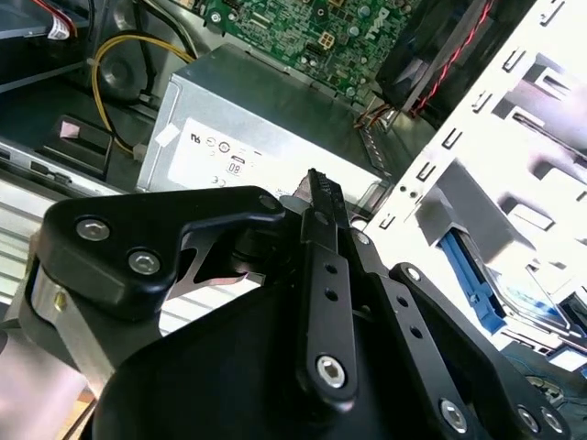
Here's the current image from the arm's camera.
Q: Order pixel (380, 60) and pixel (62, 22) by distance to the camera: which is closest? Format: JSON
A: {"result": "pixel (62, 22)"}
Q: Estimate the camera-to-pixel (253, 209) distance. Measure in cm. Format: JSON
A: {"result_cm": 10.6}
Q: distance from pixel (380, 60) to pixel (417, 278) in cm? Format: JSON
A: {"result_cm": 25.3}
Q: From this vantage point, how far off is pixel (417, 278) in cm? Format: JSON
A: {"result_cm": 11.6}
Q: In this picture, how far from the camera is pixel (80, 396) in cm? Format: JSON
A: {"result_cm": 44.4}
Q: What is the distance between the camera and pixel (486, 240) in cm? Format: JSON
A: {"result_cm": 27.9}
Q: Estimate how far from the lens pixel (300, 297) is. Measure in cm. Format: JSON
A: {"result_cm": 8.0}
